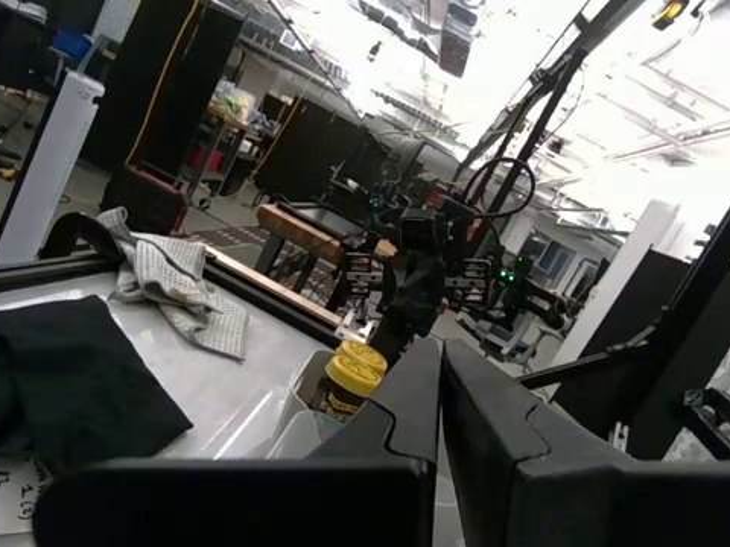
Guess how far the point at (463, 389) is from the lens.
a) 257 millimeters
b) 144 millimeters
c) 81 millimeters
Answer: c
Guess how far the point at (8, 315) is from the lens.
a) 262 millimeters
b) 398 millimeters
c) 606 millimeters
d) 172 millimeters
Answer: b
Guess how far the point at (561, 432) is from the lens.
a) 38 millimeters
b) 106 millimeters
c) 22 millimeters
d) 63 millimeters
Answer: d
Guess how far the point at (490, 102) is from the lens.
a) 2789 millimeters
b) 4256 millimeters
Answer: b
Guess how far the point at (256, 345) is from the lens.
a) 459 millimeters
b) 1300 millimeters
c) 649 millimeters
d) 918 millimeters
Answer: c
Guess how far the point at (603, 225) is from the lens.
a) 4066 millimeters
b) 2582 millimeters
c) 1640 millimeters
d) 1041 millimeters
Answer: a
